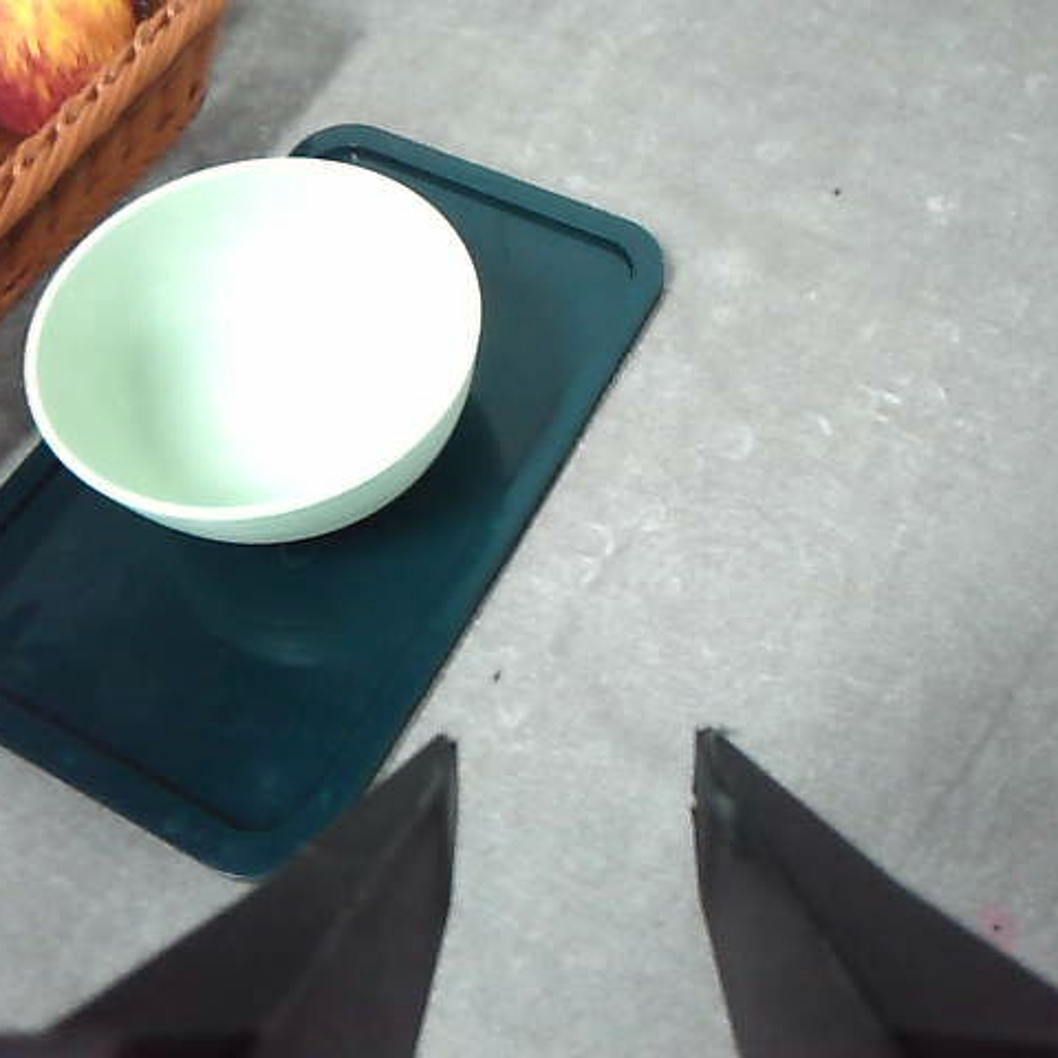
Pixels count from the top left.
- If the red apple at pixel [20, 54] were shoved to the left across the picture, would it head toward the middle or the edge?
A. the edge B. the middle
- A. the edge
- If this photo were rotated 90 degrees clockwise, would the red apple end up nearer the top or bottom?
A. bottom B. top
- B. top
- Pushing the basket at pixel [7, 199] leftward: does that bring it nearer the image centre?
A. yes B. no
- B. no
